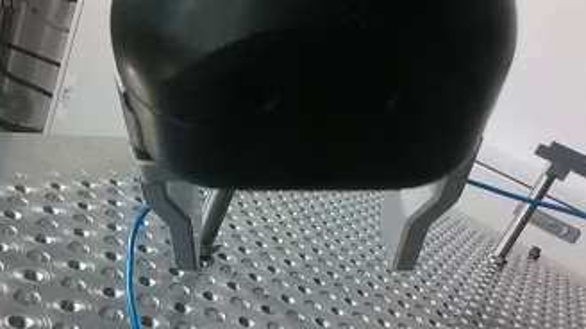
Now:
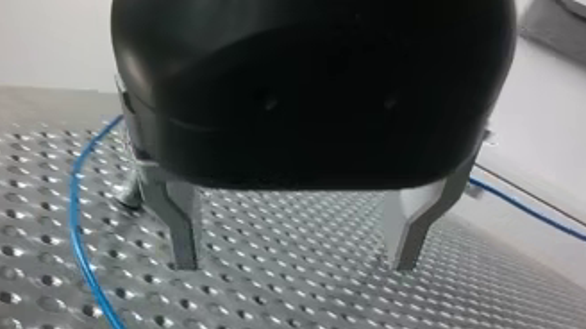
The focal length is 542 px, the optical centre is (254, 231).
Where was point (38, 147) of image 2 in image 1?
[105, 194]
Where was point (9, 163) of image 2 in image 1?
[75, 211]
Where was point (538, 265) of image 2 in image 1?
out of view
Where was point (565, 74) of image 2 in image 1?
out of view
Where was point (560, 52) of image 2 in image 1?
out of view
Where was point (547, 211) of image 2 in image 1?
out of view
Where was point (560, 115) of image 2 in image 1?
out of view
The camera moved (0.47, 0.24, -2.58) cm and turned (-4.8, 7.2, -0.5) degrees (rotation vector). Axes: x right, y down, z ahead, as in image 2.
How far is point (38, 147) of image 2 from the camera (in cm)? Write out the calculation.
Same point in image 1: (105, 194)
Lens distortion: small
Corrected for the turn = (105, 194) rotated by (4.8, -7.2, 0.5) degrees = (27, 144)
Shift in x = 27 − 38 = -11 px
Pixels from centre = 27 − 254 = -227 px
Depth = (focal length × move right − pixels from centre × move ahead) / shift = (542 × 0.47 − (-227) × (-2.58)) / (-11) = (254.74 − 585.66) / (-11) = -330.92 / (-11) = 30.1 cm
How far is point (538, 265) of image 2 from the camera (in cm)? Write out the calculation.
Same point in image 1: out of view, so can't triangulate
Depth ≈ 64.4 cm
